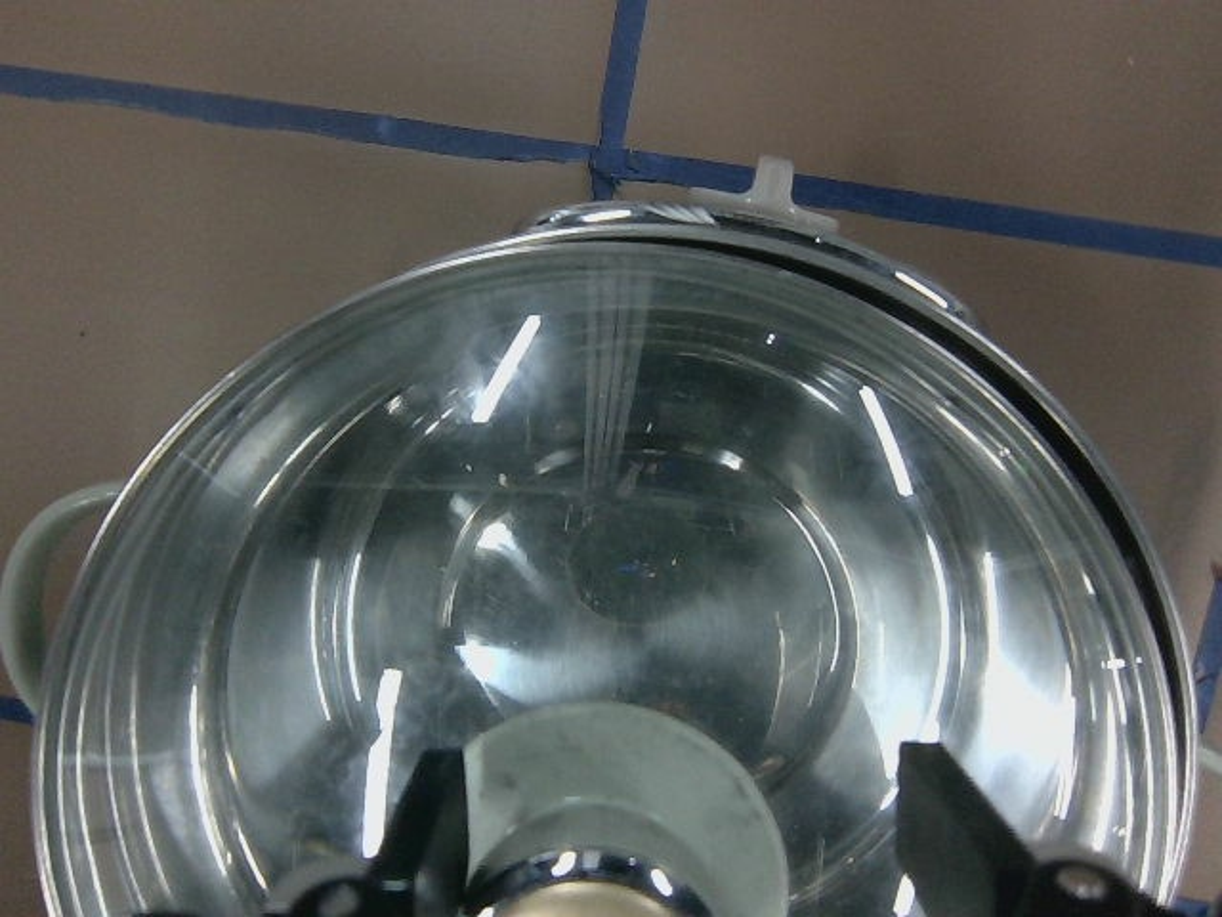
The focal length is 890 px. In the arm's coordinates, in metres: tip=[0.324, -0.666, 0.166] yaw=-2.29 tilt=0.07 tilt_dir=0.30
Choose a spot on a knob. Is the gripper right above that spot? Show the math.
Knob: pixel (611, 805)
Where the gripper would land: (680, 778)
Gap right in the image ≈ -0.011 m
Gap up in the image ≈ 0.001 m
Image right, in the arm's axes = (cos(yaw), sin(yaw)) = (cos(-2.29), sin(-2.29)) = (-0.659, -0.752)
Image up, in the arm's axes = (-sin(yaw), cos(yaw)) = (0.752, -0.659)
Move = gap right × image right + gap up × image up = -0.011 × (-0.659, -0.752) + 0.001 × (0.752, -0.659) = (0.008, 0.008) m
Goal = tip + move = (0.324, -0.666) + (0.008, 0.008) = (0.332, -0.658) m
Distance to move = √(0.008² + 0.008²) = 0.011 m
Lined up (within 0.02 m)? 0.011 < 0.02, so yes
